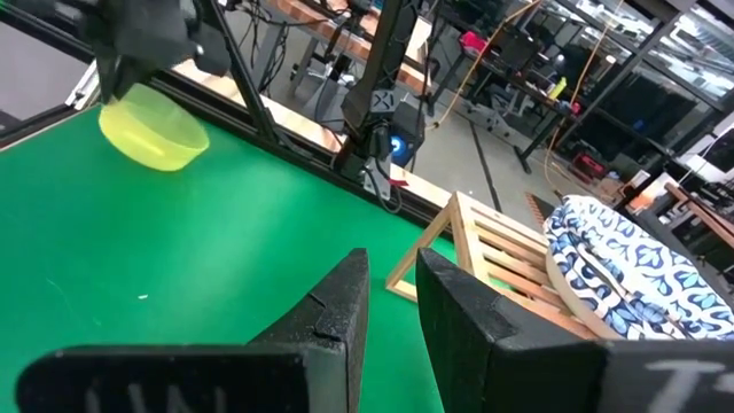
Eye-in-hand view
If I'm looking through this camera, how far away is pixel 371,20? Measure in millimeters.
1759mm
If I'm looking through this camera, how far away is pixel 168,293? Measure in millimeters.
359mm
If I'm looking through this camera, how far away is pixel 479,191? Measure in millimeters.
2674mm
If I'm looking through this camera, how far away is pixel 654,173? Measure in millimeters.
3662mm
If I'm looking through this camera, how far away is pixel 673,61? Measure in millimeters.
3502mm
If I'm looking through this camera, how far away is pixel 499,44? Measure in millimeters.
3698mm
